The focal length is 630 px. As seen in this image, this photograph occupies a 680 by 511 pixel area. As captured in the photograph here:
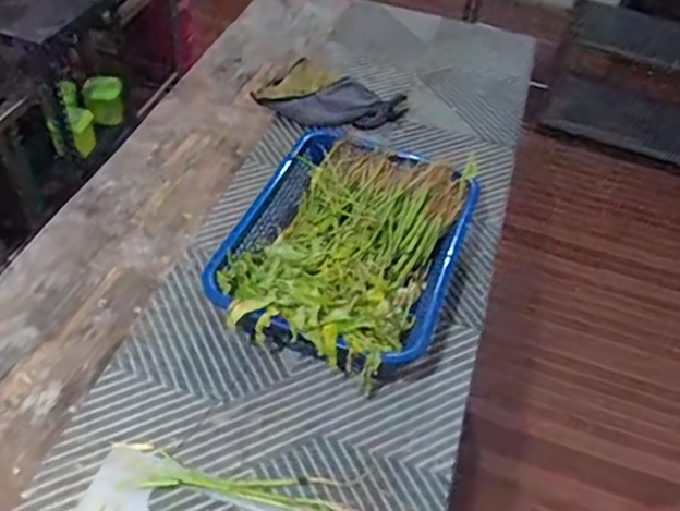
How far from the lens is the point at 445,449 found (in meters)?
0.685

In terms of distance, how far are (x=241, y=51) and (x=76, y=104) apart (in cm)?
68.5

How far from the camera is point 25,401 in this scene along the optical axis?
69.4 centimetres

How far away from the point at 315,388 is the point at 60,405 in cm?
27.8

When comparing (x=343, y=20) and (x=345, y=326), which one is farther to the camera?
(x=343, y=20)

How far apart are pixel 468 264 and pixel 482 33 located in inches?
25.52

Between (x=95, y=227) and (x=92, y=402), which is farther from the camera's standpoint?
(x=95, y=227)

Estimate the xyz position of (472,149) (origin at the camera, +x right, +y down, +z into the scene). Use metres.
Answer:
(0.217, -0.173, 1.036)

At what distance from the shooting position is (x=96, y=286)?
80.1cm

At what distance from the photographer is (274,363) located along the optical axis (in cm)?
73.4

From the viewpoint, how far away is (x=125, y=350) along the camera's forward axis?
0.732m

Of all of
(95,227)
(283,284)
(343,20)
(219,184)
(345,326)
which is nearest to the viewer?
(345,326)

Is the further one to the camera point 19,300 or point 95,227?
point 95,227

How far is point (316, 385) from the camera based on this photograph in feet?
2.373

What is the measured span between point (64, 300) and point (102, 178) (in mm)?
217

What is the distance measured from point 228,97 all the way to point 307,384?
1.943ft

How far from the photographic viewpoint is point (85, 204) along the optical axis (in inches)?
34.96

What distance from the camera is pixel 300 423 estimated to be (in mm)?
690

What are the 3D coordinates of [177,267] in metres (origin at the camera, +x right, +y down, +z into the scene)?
(-0.213, 0.016, 0.827)

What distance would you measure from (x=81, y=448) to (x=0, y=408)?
110 millimetres

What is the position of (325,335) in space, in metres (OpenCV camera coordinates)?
(-0.015, 0.082, 0.655)

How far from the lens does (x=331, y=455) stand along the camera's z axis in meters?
0.667

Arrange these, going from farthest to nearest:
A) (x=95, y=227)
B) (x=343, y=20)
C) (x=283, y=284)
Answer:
(x=343, y=20)
(x=95, y=227)
(x=283, y=284)
